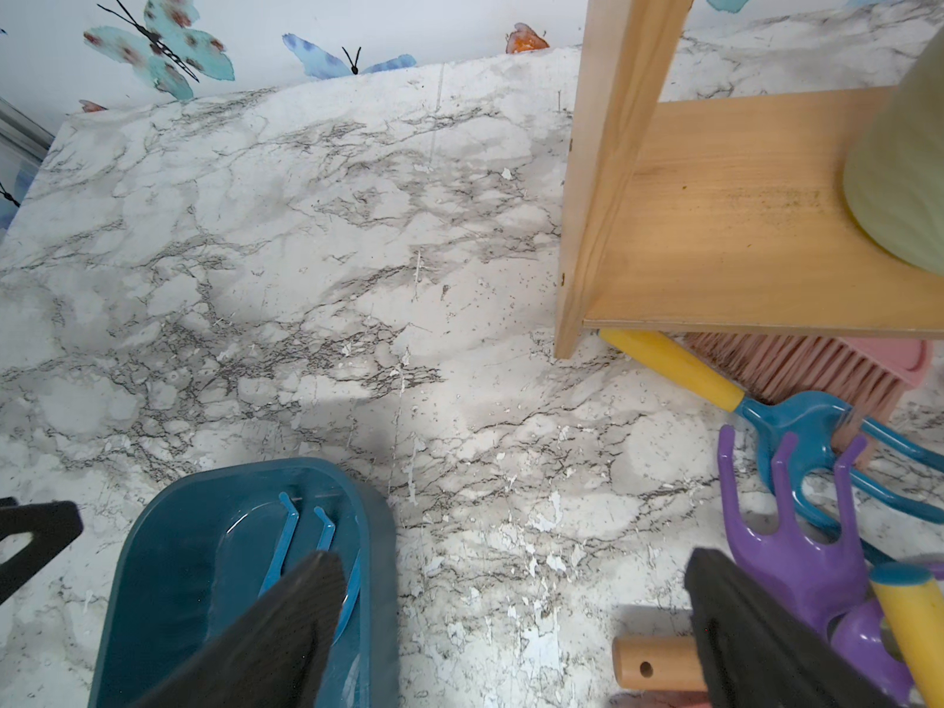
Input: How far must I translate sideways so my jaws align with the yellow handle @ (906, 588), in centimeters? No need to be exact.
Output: Right by 19 cm
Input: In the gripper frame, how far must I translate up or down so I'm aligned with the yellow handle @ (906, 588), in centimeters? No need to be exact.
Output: Down by 9 cm
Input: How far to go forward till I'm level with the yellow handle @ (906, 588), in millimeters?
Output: 61 mm
